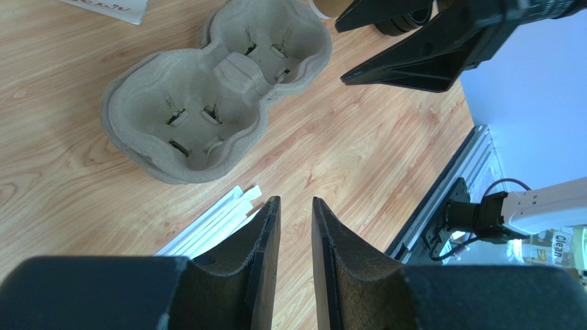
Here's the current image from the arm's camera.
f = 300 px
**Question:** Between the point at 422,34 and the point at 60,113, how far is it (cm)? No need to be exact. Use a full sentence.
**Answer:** The direct distance between the point at 60,113 and the point at 422,34 works out to 30 cm.

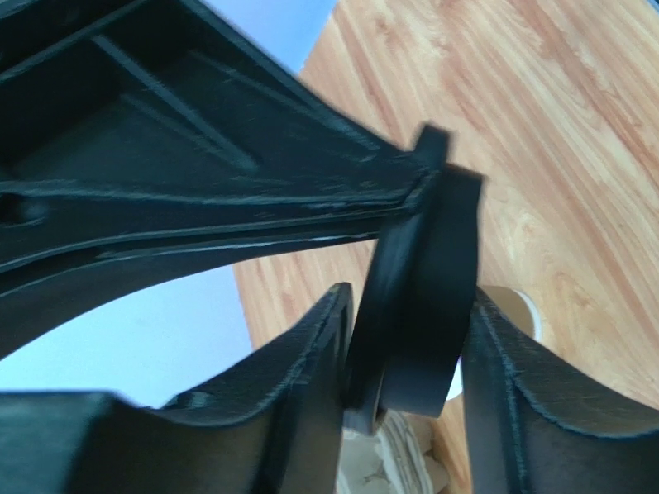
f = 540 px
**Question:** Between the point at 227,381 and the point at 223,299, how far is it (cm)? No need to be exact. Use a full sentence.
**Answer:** The direct distance between the point at 223,299 and the point at 227,381 works out to 83 cm.

